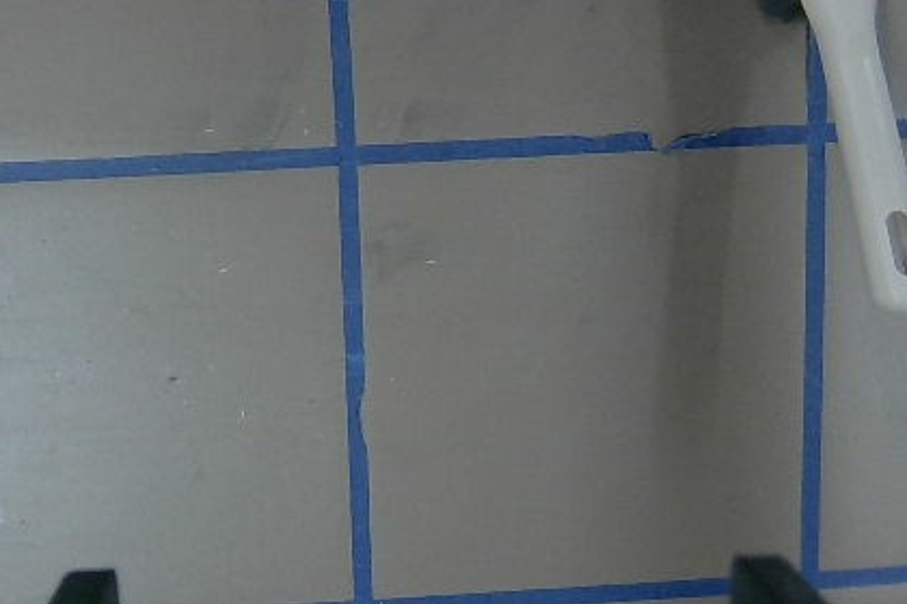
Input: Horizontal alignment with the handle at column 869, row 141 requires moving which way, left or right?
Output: Right!
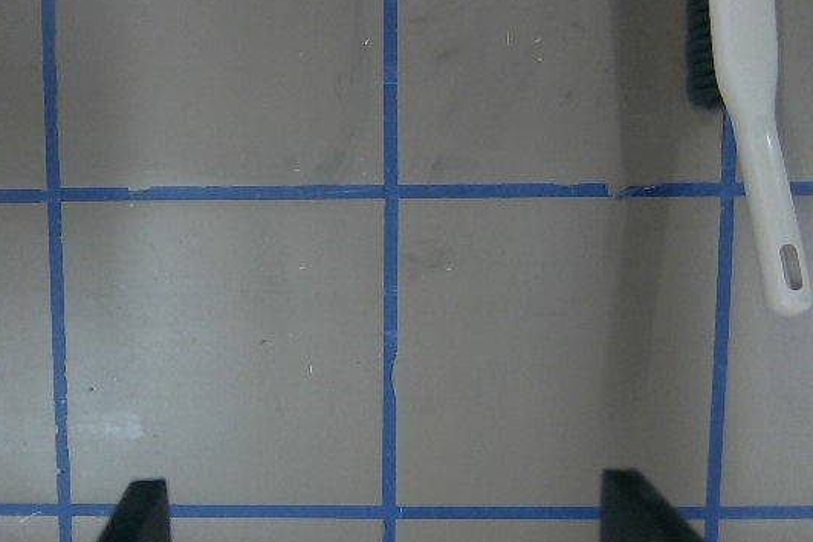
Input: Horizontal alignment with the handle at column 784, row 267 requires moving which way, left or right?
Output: Right!
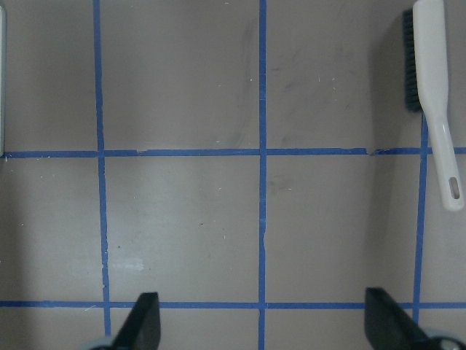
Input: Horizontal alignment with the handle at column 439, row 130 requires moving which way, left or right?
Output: Right!
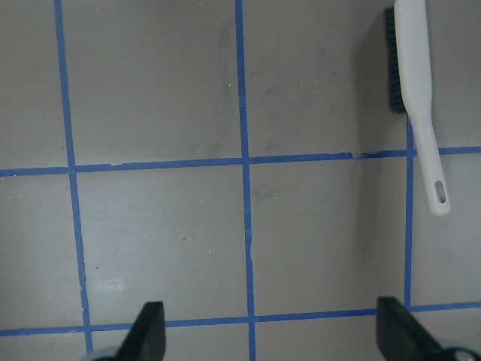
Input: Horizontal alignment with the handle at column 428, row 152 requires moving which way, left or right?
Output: Right!
